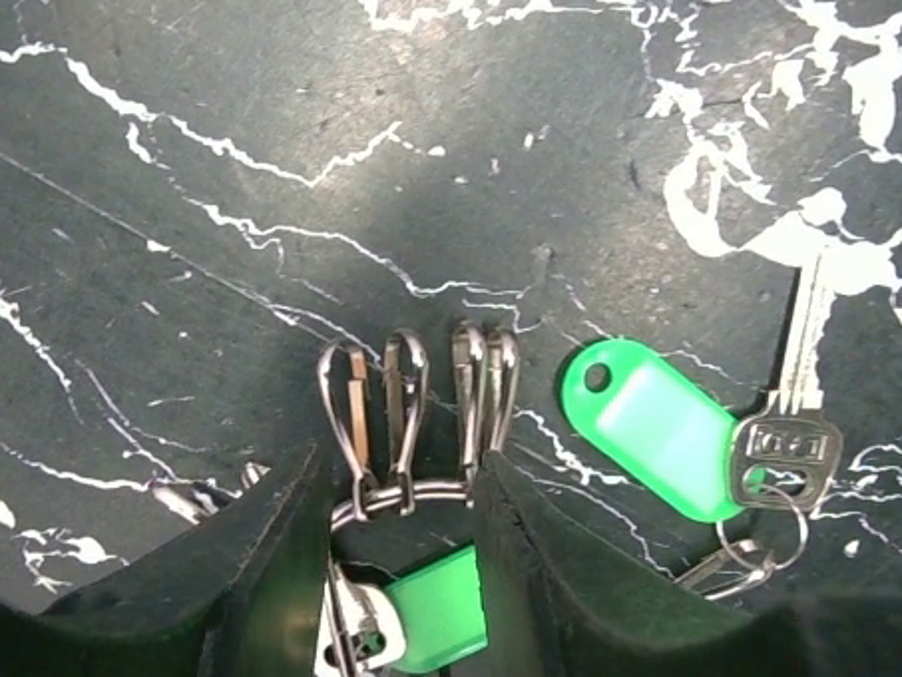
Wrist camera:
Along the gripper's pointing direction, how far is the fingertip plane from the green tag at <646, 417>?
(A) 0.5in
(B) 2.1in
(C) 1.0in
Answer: A
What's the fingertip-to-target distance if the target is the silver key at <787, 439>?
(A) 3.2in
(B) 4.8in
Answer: A
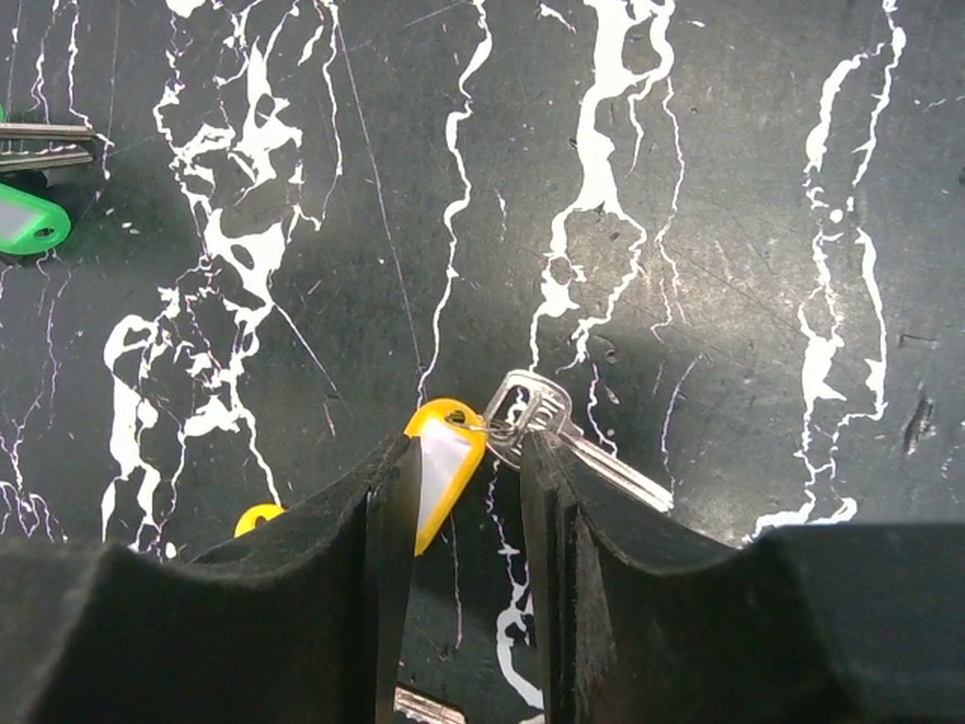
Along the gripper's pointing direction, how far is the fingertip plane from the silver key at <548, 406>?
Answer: 0.3in
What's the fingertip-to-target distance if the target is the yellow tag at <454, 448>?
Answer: 0.3in
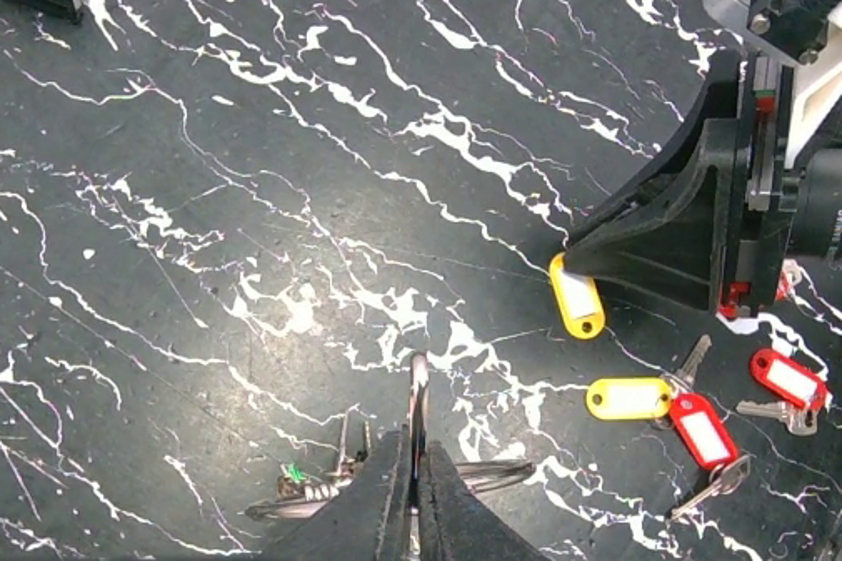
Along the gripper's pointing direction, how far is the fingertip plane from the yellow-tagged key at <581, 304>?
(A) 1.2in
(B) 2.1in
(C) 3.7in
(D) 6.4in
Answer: D
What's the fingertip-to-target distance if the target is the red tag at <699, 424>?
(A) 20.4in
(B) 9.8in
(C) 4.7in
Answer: B
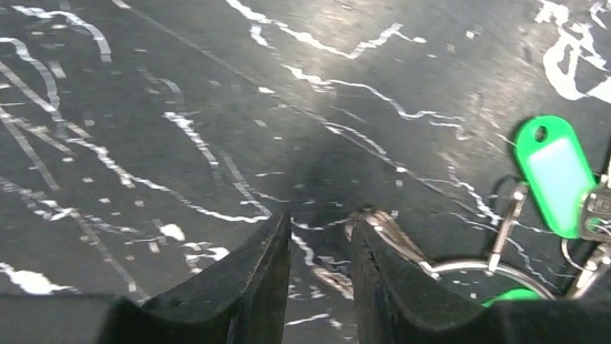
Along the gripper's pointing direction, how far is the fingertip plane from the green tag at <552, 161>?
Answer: 0.9in
